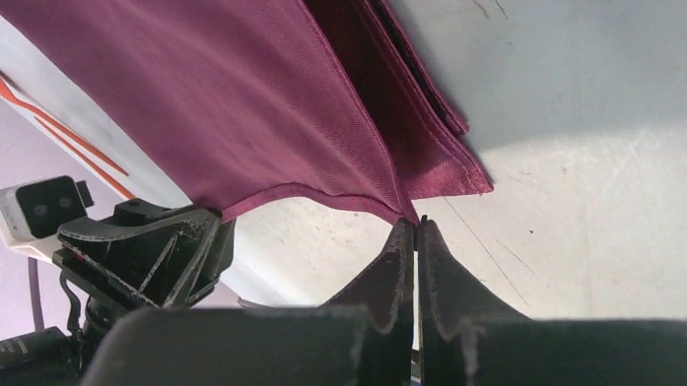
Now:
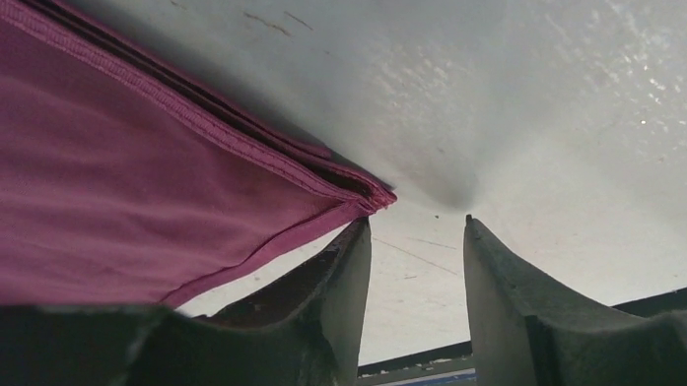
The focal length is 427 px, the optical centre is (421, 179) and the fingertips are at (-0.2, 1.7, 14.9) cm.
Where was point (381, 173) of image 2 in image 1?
[493, 165]
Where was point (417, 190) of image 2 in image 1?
[524, 197]
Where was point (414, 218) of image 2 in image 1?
[510, 222]
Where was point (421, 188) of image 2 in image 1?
[528, 197]
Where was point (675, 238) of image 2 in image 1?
out of view
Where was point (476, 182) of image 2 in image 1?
[581, 214]
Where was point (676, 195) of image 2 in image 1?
out of view
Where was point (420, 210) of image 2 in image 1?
[519, 217]
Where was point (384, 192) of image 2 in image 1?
[485, 180]
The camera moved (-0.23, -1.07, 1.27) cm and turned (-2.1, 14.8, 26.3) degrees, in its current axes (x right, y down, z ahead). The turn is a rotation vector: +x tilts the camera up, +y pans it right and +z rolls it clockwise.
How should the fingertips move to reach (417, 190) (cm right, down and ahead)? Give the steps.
In image 1: (524, 197)
Lens distortion: small
Corrected for the turn = (524, 197) rotated by (2.1, -14.8, -26.3) degrees = (409, 160)
Shift in y = 160 - 190 = -30 px
Pixels from centre = 160 - 179 = -19 px
Depth = (focal length × move down - pixels from centre × move ahead) / shift = (427 × (-1.07) - (-19) × 1.27) / (-30) = (-456.89 - (-24.13)) / (-30) = -432.76 / (-30) = 14.4 cm
Right of the camera = (x - centre x) × depth / focal length = (417 - 421) × 14.4 / 427 = -0.1 cm
Down from the camera = (y - centre y) × depth / focal length = (190 - 179) × 14.4 / 427 = 0.4 cm
From the fingertips = (right, down, depth) - fingertips = (-0.1, 0.4, 14.4) - (-0.2, 1.7, 14.9) = (0.1, -1.3, -0.5) cm
Between the fingers? maybe
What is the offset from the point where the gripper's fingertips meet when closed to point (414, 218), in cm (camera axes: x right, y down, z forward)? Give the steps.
In image 1: (510, 222)
Lens distortion: small
Corrected for the turn = (510, 222) rotated by (2.1, -14.8, -26.3) degrees = (408, 188)
Shift in y = 188 - 218 = -30 px
Pixels from centre = 188 - 179 = 9 px
Depth = (focal length × move down - pixels from centre × move ahead) / shift = (427 × (-1.07) - 9 × 1.27) / (-30) = (-456.89 - 11.43) / (-30) = -468.32 / (-30) = 15.6 cm
Right of the camera = (x - centre x) × depth / focal length = (414 - 421) × 15.6 / 427 = -0.3 cm
Down from the camera = (y - centre y) × depth / focal length = (218 - 179) × 15.6 / 427 = 1.4 cm
From the fingertips = (right, down, depth) - fingertips = (-0.3, 1.4, 15.6) - (-0.2, 1.7, 14.9) = (-0.1, -0.3, 0.7) cm
Between the fingers? maybe
